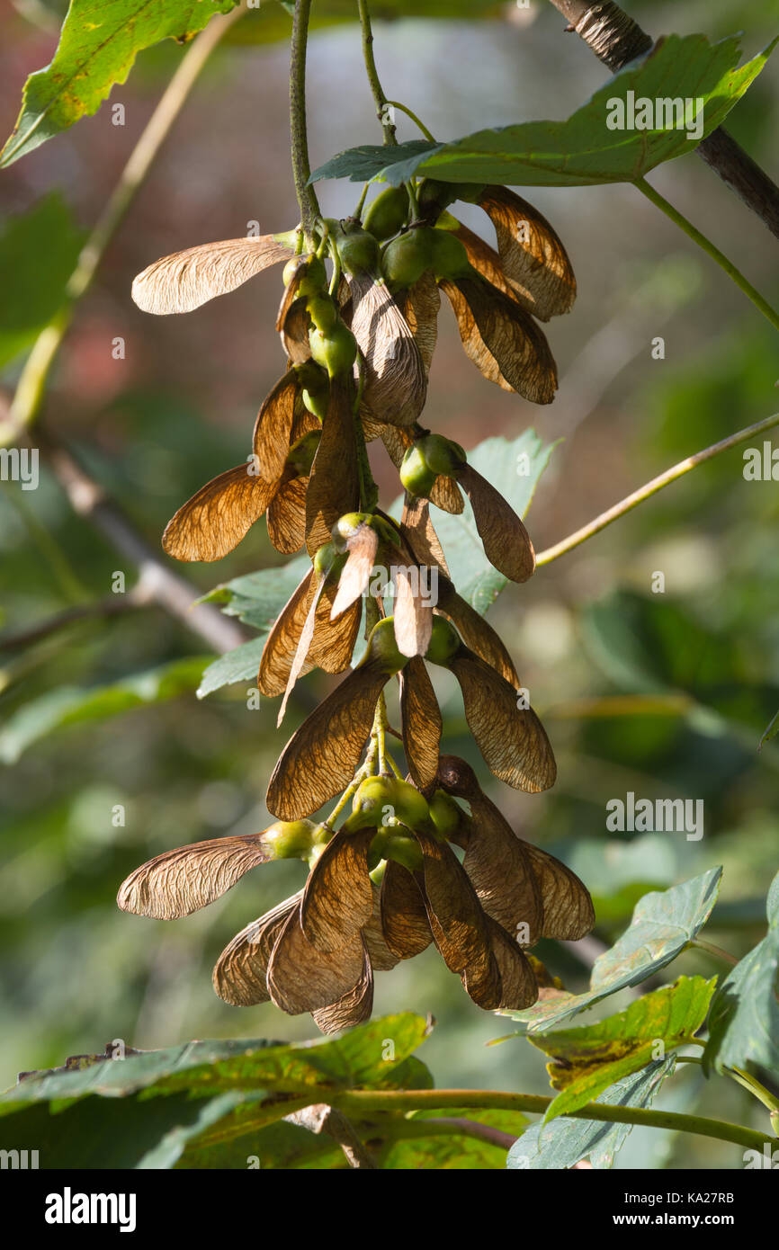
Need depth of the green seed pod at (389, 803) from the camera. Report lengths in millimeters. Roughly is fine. 269
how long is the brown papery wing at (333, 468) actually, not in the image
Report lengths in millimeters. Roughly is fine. 31
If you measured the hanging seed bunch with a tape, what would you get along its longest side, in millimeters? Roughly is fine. 144
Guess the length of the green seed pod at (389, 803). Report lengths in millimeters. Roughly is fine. 12
